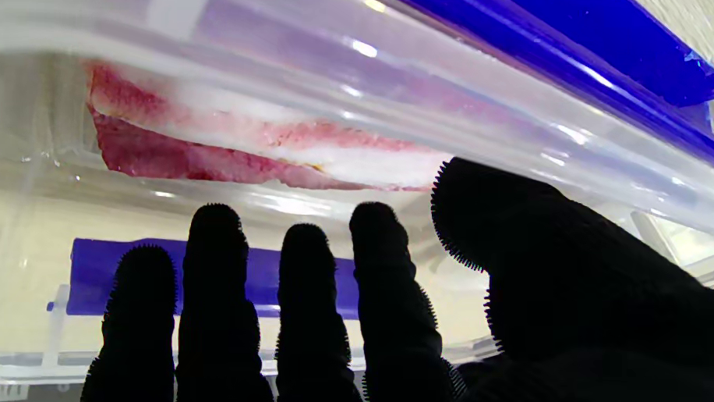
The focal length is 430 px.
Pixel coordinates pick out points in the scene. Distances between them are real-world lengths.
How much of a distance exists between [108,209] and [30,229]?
1.35 inches

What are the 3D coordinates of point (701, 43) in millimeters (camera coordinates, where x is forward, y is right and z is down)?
(145, 115, -53)

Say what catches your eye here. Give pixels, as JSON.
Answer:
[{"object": "bacon", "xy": [244, 144]}]

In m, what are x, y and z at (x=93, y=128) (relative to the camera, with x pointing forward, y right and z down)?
(0.130, -0.084, -0.023)

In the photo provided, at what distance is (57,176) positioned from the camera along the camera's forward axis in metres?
0.15

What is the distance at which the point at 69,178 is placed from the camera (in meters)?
0.15

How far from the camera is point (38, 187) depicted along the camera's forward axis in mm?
150

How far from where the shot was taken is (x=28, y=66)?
10.6cm

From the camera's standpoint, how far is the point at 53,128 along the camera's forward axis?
0.13 meters

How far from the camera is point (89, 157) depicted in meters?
0.14

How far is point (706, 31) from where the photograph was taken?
0.462ft

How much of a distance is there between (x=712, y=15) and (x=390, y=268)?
0.13 meters

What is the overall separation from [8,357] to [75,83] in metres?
0.08

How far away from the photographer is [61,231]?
0.17 m
